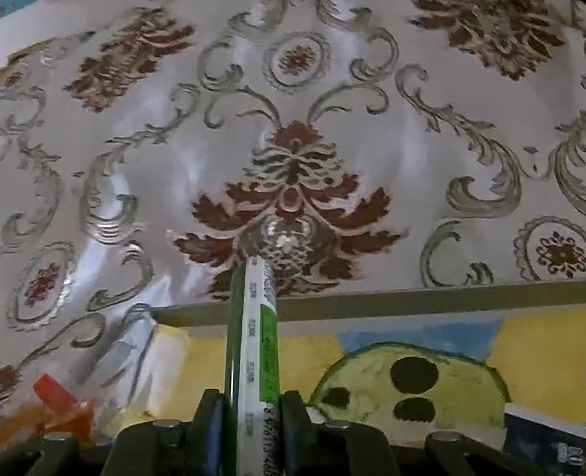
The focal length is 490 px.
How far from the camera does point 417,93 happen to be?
41.4cm

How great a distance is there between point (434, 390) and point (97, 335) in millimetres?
210

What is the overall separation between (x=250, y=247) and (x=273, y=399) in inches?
9.70

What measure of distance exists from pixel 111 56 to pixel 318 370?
443 mm

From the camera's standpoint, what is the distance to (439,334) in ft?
0.829

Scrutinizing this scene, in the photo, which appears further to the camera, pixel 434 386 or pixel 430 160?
pixel 430 160

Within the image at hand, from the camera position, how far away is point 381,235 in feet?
1.161

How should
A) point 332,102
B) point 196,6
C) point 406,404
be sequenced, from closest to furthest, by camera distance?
point 406,404 < point 332,102 < point 196,6

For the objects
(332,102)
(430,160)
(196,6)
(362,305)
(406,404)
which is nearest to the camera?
(406,404)

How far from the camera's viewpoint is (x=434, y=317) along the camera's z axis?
0.259 m

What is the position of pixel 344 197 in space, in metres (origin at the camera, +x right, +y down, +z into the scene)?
(0.039, -0.031, 0.379)

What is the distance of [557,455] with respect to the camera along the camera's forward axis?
0.571ft

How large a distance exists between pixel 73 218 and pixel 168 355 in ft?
0.588

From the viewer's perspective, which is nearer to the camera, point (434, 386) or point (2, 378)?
point (434, 386)

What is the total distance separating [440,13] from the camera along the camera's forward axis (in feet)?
1.488

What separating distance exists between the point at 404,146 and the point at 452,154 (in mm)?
40

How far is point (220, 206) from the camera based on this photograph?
0.389 metres

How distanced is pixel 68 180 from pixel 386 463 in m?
0.416

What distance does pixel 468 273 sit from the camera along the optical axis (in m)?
0.299

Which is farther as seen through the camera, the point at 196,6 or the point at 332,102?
the point at 196,6

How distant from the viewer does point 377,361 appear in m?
0.254

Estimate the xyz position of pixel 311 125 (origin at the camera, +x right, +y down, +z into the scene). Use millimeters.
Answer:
(17, -97, 418)

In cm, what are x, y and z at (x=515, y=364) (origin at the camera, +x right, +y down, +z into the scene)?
(11.2, 6.0, 22.5)
